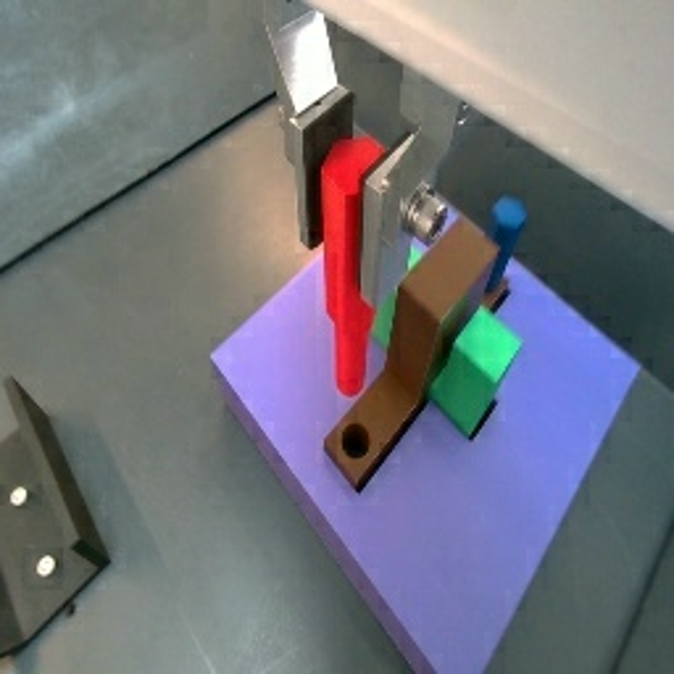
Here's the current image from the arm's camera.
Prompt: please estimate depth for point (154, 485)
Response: 31.8 cm

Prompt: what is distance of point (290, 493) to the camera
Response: 30.9 cm

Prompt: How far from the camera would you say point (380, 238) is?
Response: 12.6 cm

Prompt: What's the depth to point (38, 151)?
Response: 41.7 cm

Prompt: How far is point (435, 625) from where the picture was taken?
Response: 23.1 cm

